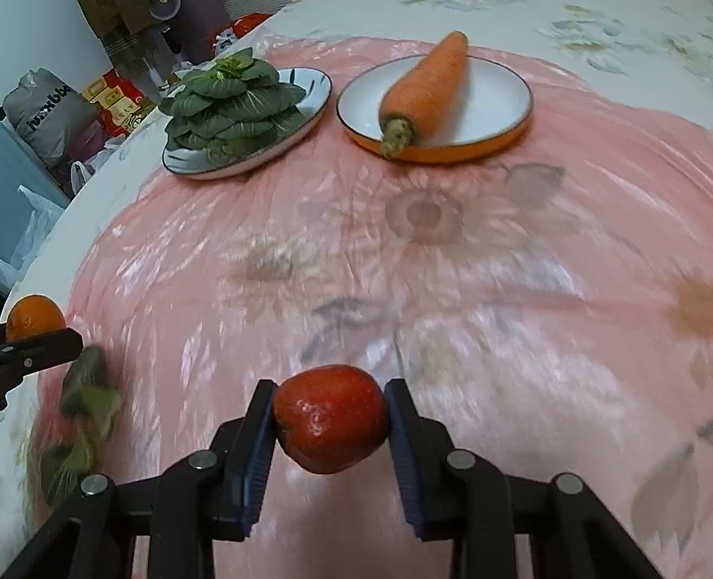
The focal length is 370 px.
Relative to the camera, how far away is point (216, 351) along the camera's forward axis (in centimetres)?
21.0

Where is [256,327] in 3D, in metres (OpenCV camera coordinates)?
(-0.059, 0.022, 0.214)

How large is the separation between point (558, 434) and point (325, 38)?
519mm

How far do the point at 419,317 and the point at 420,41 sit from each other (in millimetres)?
343

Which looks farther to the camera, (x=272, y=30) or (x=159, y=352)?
(x=272, y=30)

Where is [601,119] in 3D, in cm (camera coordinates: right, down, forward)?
(21.2, -14.3, 24.0)

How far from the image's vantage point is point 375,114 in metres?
0.289

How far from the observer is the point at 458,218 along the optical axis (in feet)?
0.741

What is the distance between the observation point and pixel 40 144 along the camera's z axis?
90.2 centimetres

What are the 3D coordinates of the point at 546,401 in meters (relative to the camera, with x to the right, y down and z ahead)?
(0.092, 0.053, 0.156)

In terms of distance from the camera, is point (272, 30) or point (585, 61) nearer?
point (585, 61)

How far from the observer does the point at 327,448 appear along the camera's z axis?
95 mm

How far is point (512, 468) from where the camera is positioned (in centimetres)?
14.4

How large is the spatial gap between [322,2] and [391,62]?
0.470m

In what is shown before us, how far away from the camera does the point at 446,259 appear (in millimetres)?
212

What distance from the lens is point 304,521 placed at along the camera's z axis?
0.496 feet

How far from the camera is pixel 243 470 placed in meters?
0.073

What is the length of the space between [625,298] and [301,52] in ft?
1.487

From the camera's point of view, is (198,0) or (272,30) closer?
(272,30)

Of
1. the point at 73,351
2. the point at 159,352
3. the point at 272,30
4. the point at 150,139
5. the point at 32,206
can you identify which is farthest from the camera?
the point at 32,206

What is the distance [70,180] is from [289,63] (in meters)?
1.208

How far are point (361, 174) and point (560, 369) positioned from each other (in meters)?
0.190

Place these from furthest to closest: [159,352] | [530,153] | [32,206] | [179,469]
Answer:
[32,206], [530,153], [159,352], [179,469]
